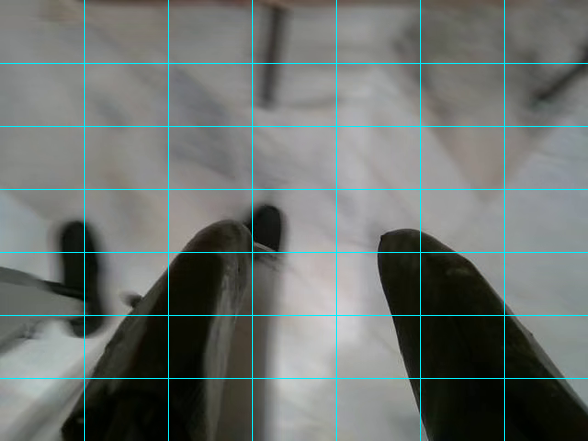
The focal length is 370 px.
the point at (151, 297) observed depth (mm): 63
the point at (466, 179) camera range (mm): 643
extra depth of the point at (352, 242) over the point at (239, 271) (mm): 560
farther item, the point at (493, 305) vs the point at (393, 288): point at (393, 288)
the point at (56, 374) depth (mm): 634
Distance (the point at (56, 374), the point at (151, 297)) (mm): 744
